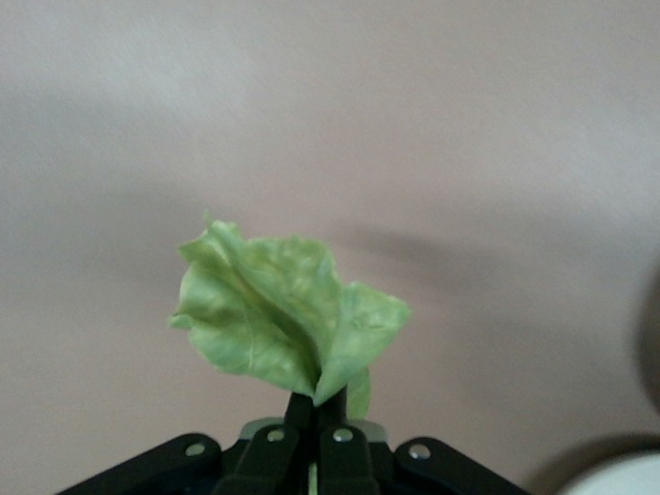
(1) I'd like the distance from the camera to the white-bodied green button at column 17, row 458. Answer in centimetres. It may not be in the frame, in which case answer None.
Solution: None
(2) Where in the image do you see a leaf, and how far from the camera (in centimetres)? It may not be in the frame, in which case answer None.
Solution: column 277, row 313, 13.7cm
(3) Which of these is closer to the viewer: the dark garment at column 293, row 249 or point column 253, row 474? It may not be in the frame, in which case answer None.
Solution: None
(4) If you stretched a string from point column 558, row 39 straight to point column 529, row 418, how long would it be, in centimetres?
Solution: 25.6cm
